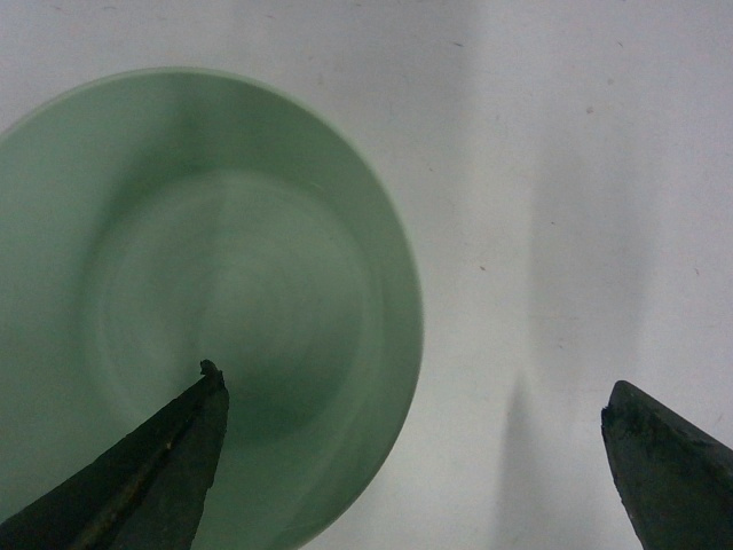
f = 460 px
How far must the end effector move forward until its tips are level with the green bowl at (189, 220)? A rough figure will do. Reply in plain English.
Approx. 6 centimetres.
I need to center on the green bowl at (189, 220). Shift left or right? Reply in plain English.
Going by the photo, left.
